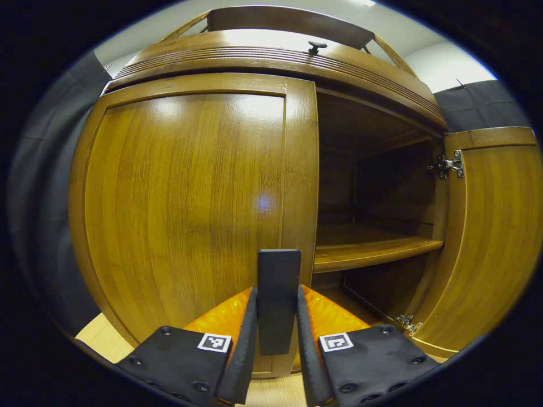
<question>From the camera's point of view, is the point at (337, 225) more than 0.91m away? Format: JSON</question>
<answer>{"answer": false}</answer>
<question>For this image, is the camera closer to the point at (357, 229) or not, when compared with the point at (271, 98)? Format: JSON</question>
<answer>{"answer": false}</answer>
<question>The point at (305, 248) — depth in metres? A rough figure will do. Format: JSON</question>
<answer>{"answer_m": 0.16}</answer>
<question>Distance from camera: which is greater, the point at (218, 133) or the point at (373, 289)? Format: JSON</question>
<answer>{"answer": "point at (373, 289)"}</answer>
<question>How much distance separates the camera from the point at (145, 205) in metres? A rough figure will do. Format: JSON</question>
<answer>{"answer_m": 0.13}</answer>
